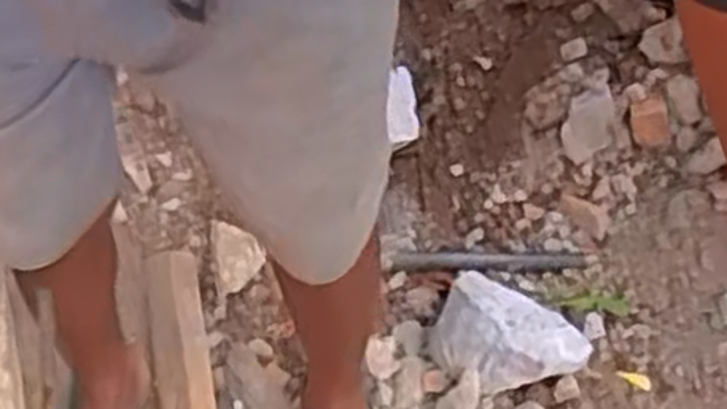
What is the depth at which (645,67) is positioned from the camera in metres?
1.476

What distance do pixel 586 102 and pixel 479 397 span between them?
1.451 ft

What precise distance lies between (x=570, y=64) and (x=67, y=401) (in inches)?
32.42

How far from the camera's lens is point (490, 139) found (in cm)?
154.9

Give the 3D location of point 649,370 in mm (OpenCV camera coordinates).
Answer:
(352, 203, 1317)

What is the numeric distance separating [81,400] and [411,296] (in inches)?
18.16

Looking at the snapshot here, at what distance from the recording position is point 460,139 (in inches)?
61.46

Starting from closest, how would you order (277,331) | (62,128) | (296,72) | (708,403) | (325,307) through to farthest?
1. (296,72)
2. (62,128)
3. (325,307)
4. (708,403)
5. (277,331)

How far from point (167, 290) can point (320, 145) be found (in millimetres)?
726

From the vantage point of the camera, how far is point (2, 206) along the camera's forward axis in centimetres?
77.9

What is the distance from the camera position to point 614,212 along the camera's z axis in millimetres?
1416

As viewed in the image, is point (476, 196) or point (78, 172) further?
point (476, 196)

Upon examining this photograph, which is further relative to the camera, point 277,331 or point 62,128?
point 277,331

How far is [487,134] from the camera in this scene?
1554 mm

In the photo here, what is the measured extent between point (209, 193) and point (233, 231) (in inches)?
3.31

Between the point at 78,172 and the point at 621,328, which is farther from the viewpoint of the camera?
the point at 621,328

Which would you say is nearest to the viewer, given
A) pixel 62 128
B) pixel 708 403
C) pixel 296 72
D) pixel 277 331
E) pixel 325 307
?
pixel 296 72

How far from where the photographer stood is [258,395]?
1349 millimetres

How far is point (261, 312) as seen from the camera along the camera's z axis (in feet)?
4.688

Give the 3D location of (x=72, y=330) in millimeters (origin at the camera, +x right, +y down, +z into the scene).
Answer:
(-347, 150, 1257)

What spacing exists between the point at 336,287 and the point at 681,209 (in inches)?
22.48

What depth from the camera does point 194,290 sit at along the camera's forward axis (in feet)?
4.637

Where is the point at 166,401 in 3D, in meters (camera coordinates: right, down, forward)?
(-0.247, 0.246, 1.325)
